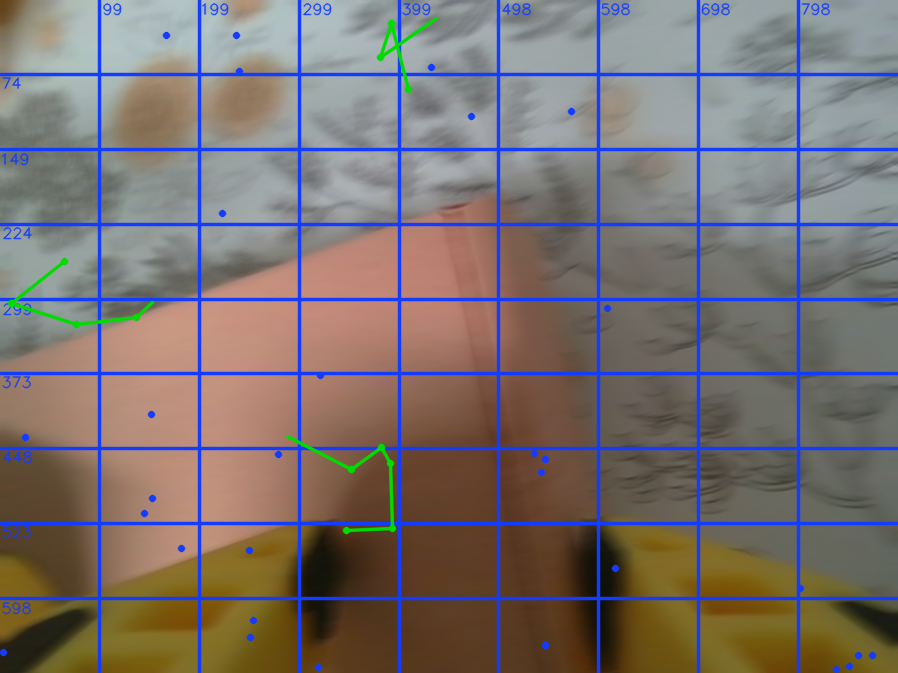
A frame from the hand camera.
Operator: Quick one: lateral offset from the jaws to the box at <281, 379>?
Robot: 3 centimeters to the left.
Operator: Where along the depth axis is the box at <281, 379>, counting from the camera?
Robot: Close to 10 centimeters.
